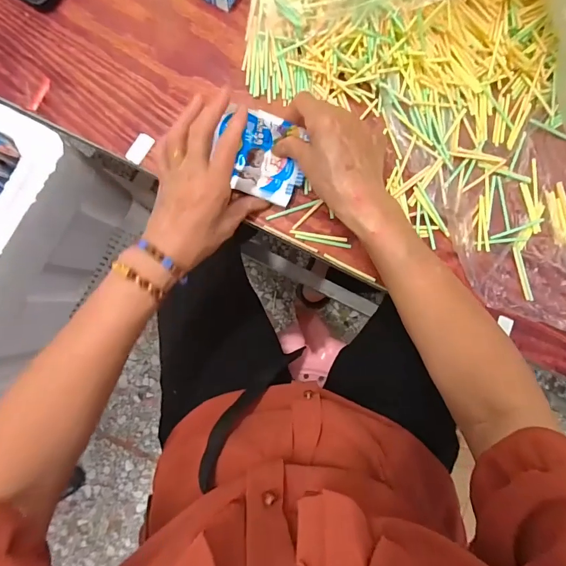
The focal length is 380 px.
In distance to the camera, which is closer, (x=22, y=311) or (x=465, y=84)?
(x=465, y=84)

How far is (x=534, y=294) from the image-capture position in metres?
0.406

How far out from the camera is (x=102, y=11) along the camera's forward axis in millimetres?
423

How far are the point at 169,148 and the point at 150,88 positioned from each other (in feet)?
0.404

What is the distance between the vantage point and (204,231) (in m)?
0.355

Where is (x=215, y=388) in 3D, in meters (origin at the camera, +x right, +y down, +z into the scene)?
(-0.087, 0.137, 0.528)

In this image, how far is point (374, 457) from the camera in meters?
0.381

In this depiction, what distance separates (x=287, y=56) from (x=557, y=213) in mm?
354

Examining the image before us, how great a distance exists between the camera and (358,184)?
1.065ft

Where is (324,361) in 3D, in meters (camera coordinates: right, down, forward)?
(0.065, 0.118, 0.594)

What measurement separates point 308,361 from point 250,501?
0.322 metres

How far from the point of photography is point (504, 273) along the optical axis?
40.8cm

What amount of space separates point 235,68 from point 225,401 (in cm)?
37.5

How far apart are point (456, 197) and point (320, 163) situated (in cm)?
17.4

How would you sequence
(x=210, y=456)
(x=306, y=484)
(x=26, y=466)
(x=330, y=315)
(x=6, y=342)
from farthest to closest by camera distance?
(x=330, y=315)
(x=6, y=342)
(x=210, y=456)
(x=306, y=484)
(x=26, y=466)

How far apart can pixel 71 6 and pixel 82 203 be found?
21.9cm

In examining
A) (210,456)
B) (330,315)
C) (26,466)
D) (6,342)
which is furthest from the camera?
(330,315)

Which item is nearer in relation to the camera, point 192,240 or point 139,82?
point 192,240

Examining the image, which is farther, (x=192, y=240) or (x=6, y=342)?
(x=6, y=342)

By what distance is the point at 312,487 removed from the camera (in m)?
0.322

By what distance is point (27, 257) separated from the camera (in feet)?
1.478

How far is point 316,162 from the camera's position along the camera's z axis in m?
0.338

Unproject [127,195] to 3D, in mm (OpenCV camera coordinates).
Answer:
(-231, -133, 591)
